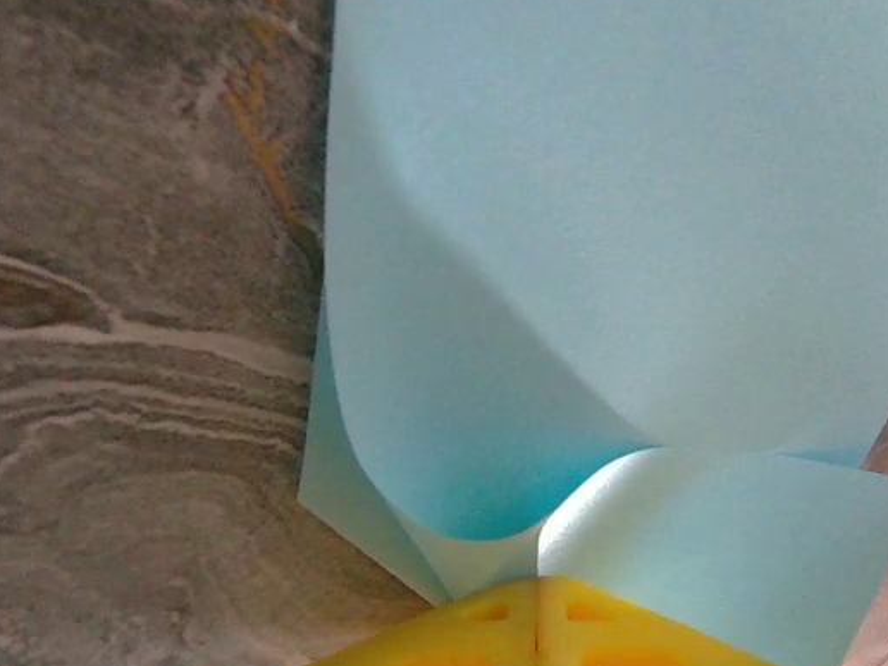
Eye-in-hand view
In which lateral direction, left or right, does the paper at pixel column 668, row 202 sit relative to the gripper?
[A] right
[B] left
A
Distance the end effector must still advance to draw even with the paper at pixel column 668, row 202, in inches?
0.2 inches
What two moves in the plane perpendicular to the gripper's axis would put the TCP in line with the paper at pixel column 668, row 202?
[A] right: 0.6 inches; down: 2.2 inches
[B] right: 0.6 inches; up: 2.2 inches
B
